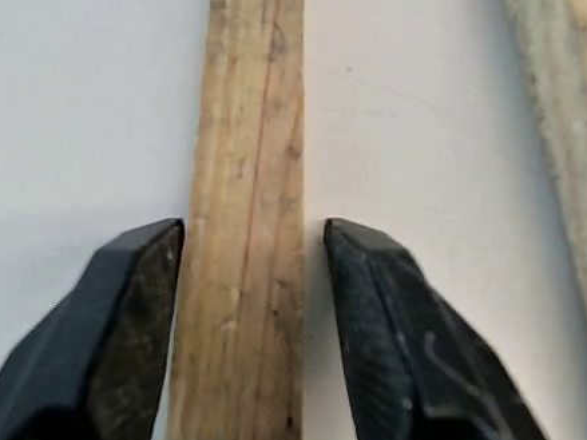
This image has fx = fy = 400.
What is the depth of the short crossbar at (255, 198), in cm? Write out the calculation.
True span ≈ 2.7 cm
Endpoints: (190, 197), (302, 199)
Span in the image = √((302 - 190)² + (199 - 197)²) = 112 px
Distance = focal length · true span / span in the image = 400 · 2.7 / 112 = 9.6 cm
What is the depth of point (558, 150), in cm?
9.9
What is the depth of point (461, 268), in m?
0.100
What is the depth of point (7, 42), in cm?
12.4
